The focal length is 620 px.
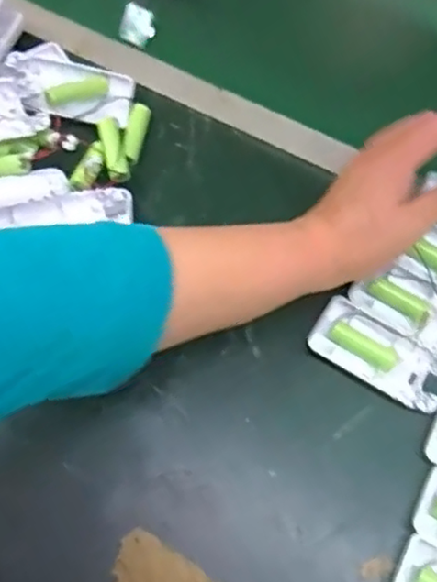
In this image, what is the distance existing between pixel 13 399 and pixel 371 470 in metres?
0.23

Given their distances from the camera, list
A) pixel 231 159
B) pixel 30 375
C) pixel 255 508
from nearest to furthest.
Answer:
pixel 30 375 < pixel 255 508 < pixel 231 159

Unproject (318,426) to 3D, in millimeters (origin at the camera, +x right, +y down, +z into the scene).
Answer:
(67, 92, 414)

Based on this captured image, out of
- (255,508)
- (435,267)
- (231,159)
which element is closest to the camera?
(255,508)

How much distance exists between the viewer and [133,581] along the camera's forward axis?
374mm

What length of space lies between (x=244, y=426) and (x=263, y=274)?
0.11 meters

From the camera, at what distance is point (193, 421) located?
41.4cm

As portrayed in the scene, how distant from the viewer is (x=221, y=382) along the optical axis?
0.42 meters

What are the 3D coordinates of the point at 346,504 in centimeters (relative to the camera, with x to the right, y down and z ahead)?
(8.3, 13.9, 39.6)

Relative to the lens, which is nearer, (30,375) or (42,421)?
(30,375)

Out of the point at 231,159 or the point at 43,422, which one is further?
the point at 231,159

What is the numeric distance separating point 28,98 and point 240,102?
0.17 m

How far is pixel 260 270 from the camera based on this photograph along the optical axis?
383mm

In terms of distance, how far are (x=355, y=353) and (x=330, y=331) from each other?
23 millimetres

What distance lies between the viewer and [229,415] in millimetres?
416

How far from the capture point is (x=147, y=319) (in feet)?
1.10

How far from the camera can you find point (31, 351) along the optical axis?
12.01 inches

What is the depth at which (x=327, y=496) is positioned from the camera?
0.40m

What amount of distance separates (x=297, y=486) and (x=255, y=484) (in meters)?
0.03

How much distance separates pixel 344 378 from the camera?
422 millimetres

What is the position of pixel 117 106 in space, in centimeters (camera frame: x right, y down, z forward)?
(-7.9, -14.4, 49.5)

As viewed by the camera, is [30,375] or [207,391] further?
[207,391]

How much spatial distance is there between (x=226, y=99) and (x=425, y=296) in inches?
9.17
